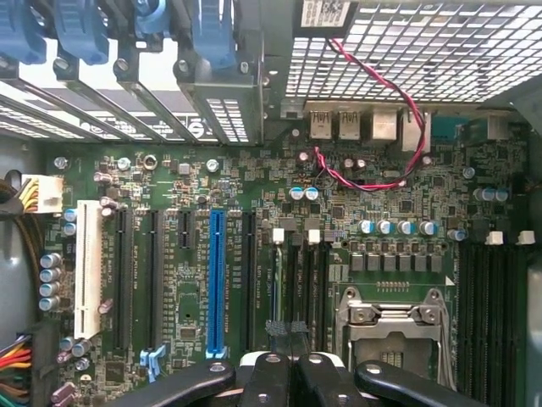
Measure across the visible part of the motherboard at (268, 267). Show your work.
True span ≈ 26.7 cm
Opposite edges: (60, 275), (459, 260)
Apparent span = √((459 - 60)² + (275 - 260)²) = 399 px
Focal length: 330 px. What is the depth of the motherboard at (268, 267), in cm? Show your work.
Depth = focal length × true span / apparent span = 330 × 26.7 / 399 = 22.1 cm
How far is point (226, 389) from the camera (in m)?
0.086
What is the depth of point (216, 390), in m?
0.083
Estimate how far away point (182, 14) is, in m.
0.103
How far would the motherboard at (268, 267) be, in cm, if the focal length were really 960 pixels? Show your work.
Depth = focal length × true span / apparent span = 960 × 26.7 / 399 = 64.2 cm
